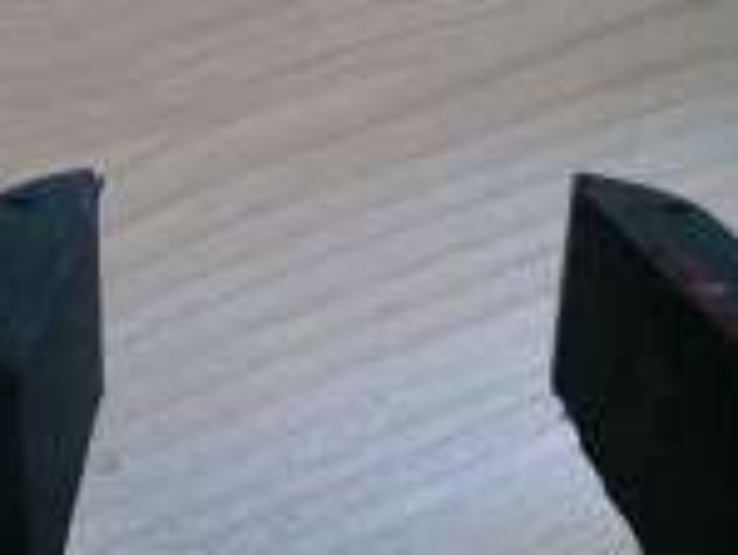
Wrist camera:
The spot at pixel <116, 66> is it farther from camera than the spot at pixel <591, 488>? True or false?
True.
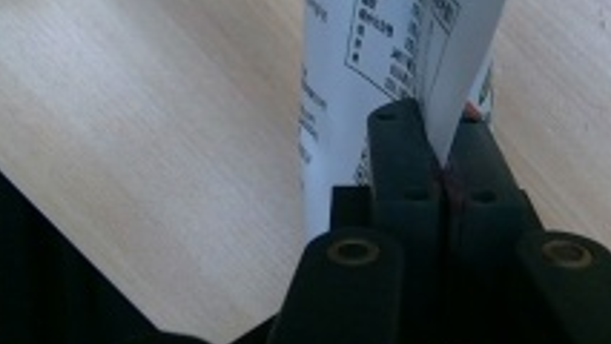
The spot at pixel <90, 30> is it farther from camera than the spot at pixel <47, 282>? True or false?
False.
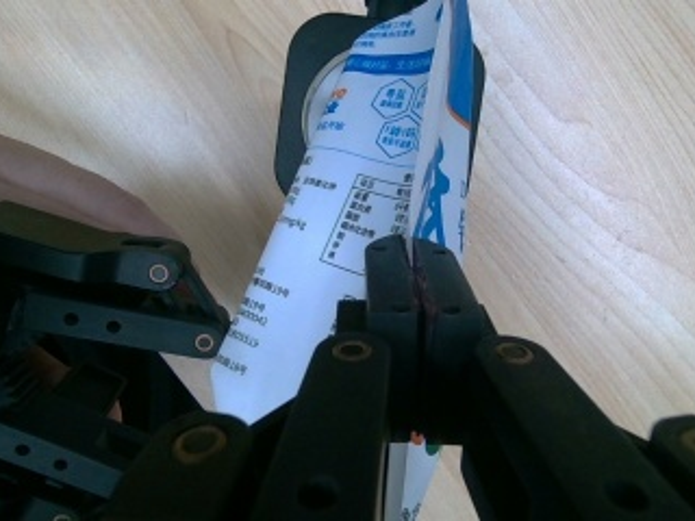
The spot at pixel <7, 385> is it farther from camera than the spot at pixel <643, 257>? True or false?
False.
